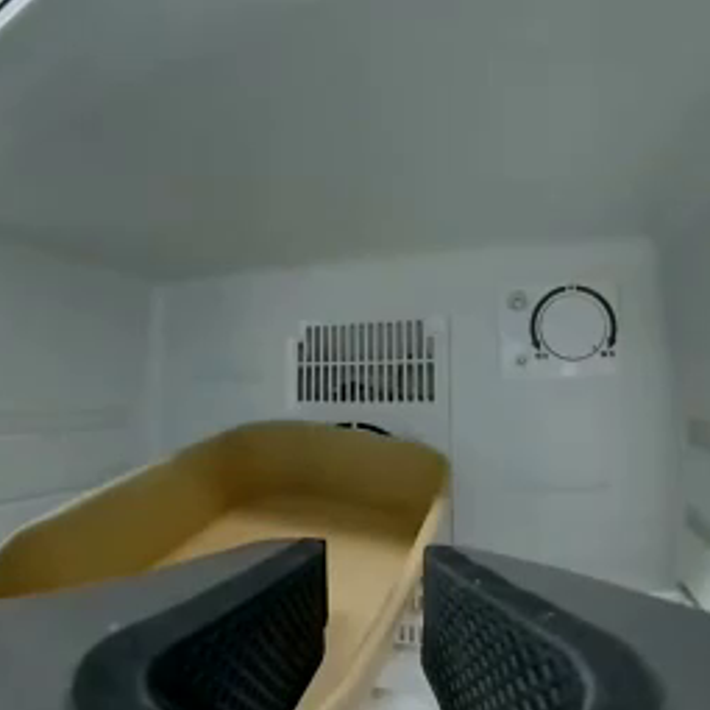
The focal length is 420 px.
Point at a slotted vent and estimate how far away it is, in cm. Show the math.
Position in the image: (380, 360)
Opposite edges: (296, 361), (435, 361)
Span in pixels = 435 - 296 = 139 px
True span ≈ 8.9 cm
Depth = focal length × true span / span in pixels = 420 × 8.9 / 139 = 26.9 cm
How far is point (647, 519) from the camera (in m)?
0.19
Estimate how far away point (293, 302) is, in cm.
27.1
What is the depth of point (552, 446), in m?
0.22
